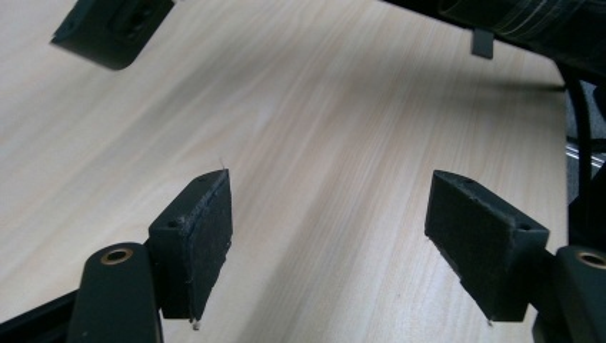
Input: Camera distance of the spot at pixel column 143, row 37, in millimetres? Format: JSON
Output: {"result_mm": 113}
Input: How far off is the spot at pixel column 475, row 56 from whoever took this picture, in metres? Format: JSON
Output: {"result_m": 0.308}
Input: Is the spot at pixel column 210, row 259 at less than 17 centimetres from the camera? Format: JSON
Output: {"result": true}
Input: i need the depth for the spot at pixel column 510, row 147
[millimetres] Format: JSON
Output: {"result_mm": 248}
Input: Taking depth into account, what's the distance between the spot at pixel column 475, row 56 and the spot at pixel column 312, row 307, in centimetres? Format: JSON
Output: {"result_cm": 28.8}
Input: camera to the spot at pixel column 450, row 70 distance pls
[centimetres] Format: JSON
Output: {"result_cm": 29.3}
